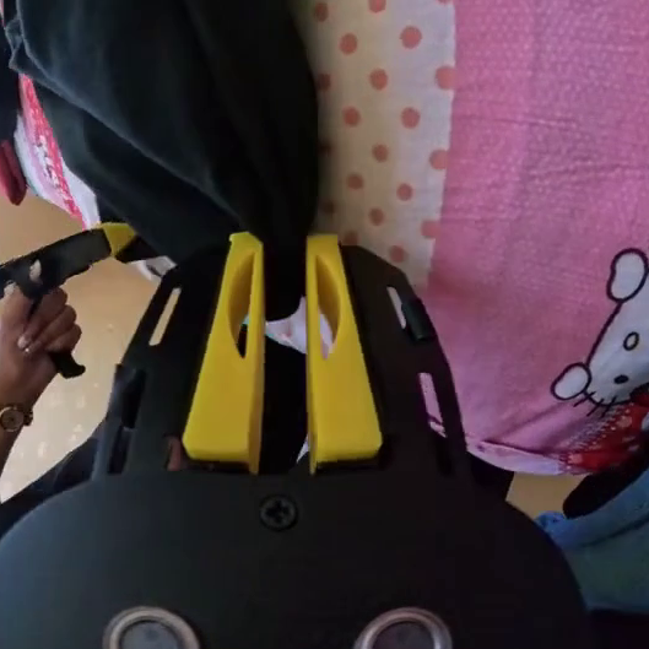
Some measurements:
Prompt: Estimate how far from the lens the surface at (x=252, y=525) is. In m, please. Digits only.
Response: 0.05

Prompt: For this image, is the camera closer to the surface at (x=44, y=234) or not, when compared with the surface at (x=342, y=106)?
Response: Nope.

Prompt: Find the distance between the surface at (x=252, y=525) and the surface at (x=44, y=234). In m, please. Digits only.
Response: 1.81

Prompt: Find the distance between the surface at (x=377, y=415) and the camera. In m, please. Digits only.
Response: 0.07

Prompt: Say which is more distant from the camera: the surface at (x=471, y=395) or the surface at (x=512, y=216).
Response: surface at (x=471, y=395)

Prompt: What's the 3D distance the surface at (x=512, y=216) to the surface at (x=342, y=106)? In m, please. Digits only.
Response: 0.08

